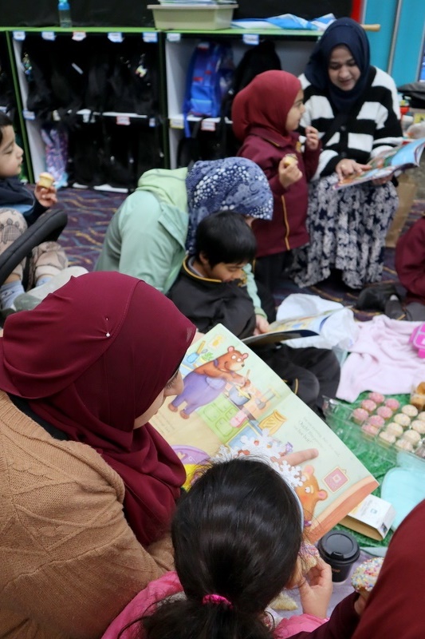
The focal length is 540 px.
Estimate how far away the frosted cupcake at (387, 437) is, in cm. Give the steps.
Opposite edges: (379, 433), (395, 441)
Actual size ≈ 6.0 cm
Size in the image = sqrt((395 - 379)^2 + (441 - 433)^2) = 18 px
Distance from the camera = focal length * actual size / size in the image = 540 * 6.0 / 18 = 180.0 cm
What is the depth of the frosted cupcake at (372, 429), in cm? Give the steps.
Opposite edges: (364, 422), (378, 435)
Actual size ≈ 6.2 cm
Size in the image = sqrt((378 - 364)^2 + (435 - 422)^2) = 19 px
Distance from the camera = focal length * actual size / size in the image = 540 * 6.2 / 19 = 176.2 cm
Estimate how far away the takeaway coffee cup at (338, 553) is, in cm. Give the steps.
Opposite edges: (325, 534), (346, 579)
Actual size ≈ 11.8 cm
Size in the image = sqrt((346 - 325)^2 + (579 - 534)^2) = 50 px
Distance from the camera = focal length * actual size / size in the image = 540 * 11.8 / 50 = 127.4 cm
